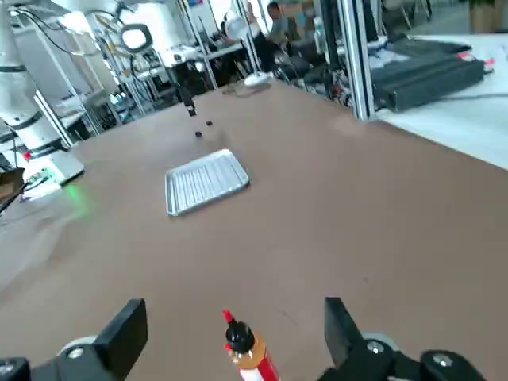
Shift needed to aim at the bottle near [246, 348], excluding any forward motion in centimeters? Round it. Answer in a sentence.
To face the bottle near [246, 348] head-on, the hand should translate 0 centimeters right and 9 centimeters down.
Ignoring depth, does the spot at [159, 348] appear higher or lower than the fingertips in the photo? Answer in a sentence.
The spot at [159, 348] is lower in the photo.
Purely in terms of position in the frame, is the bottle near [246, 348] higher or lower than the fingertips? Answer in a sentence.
The bottle near [246, 348] is lower in the frame.
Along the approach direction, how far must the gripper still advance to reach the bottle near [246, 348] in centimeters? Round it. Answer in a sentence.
Looking down the gripper's axis, the fingertips are behind the bottle near [246, 348] by 10 centimeters.
